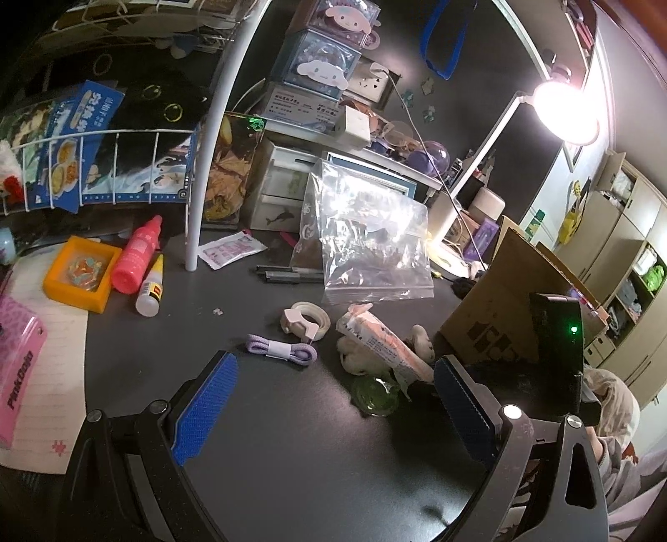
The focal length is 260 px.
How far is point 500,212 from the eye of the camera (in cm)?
59.5

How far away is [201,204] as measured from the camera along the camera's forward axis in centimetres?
20.4

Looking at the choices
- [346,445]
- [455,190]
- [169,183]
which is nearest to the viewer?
[346,445]

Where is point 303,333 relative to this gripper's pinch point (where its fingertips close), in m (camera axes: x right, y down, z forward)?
(-0.026, 0.010, 0.096)

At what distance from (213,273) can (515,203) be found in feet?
2.520

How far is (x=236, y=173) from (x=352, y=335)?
0.237 metres

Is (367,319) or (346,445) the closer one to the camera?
(346,445)

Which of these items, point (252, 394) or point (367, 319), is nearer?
point (252, 394)

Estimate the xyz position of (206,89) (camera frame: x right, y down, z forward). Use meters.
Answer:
(-0.115, -0.177, 0.162)

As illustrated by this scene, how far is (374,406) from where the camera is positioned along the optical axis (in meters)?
0.206

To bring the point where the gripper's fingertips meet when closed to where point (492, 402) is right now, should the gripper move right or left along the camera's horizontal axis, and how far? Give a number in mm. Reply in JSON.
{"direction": "right", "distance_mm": 56}

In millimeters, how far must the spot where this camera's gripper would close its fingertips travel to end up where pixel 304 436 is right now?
86

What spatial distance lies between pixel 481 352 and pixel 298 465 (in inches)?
9.87

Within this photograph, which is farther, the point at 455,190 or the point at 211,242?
the point at 455,190

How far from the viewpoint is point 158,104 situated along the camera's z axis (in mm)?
137

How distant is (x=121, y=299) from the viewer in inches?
7.00

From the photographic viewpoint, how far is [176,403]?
0.227ft

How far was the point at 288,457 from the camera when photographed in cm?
14.7

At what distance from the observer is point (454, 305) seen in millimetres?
411

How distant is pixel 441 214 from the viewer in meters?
0.519

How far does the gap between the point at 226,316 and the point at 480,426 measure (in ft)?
0.704

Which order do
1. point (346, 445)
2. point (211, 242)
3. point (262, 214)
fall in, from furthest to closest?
point (262, 214), point (211, 242), point (346, 445)

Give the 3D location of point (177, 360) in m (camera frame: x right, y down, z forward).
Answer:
(-0.120, 0.060, 0.167)

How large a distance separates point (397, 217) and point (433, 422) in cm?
28.0

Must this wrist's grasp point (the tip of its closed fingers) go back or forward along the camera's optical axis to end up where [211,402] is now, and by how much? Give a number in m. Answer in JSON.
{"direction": "back", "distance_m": 0.047}

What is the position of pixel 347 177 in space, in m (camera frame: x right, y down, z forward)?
(0.020, -0.141, 0.320)

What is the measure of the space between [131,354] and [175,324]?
50mm
